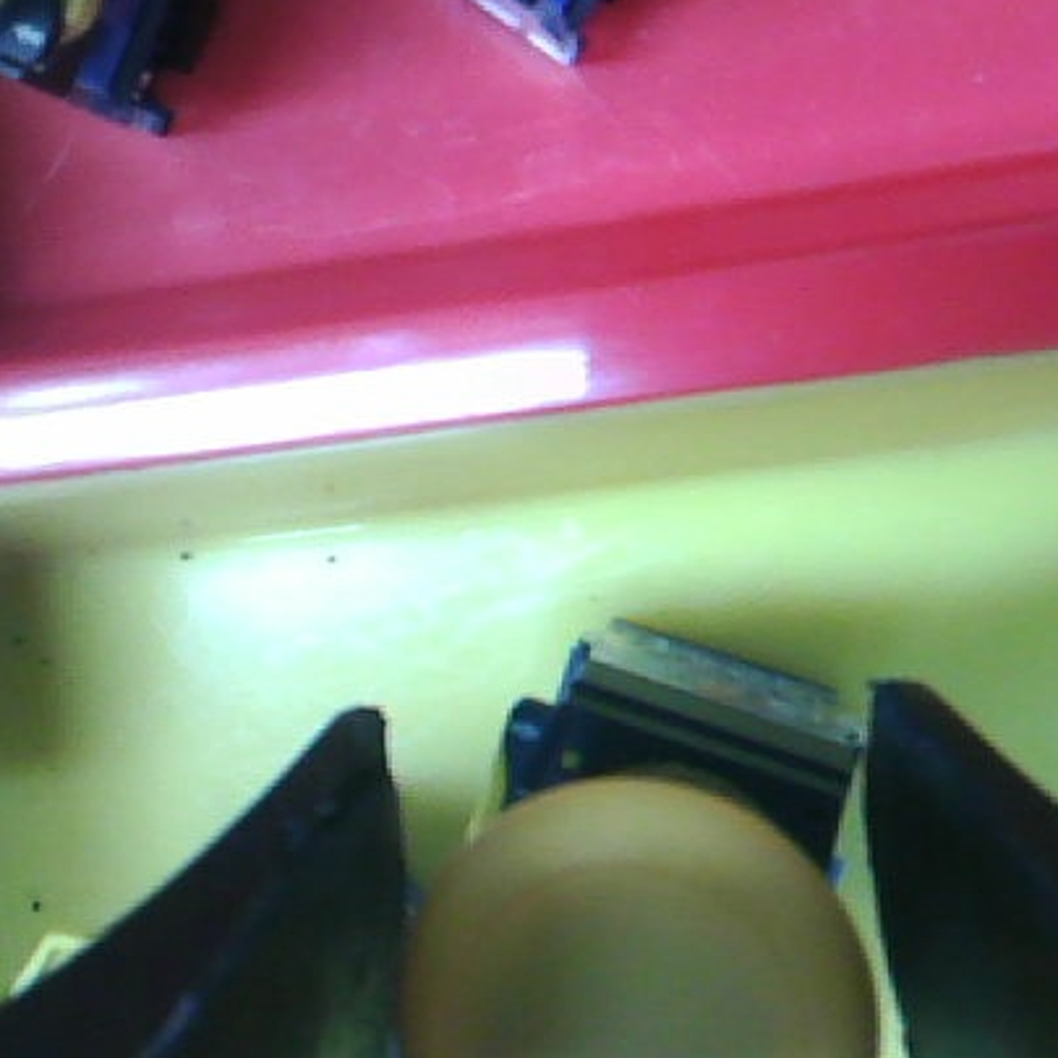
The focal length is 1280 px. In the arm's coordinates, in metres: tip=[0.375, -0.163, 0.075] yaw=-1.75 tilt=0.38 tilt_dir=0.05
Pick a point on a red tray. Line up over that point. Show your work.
Red tray: pixel (915, 108)
Spot straight below the gripper: (651, 798)
Gap right in the picture: about 0.031 m
Gap up in the picture: about 0.074 m
Picture right, in the arm's axes = (cos(yaw), sin(yaw)) = (cos(-1.75), sin(-1.75)) = (-0.178, -0.984)
Picture up, in the arm's axes = (-sin(yaw), cos(yaw)) = (0.984, -0.178)
Move = gap right * picture right + gap up * picture up = 0.031 * (-0.178, -0.984) + 0.074 * (0.984, -0.178) = (0.067, -0.044) m
New position = tip + move = (0.375, -0.163) + (0.067, -0.044) = (0.442, -0.207) m
Distance to move = sqrt(0.067^2 + (-0.044)^2) = 0.080 m
Already lined up (within 0.02 m)? 0.080 >= 0.02, so no
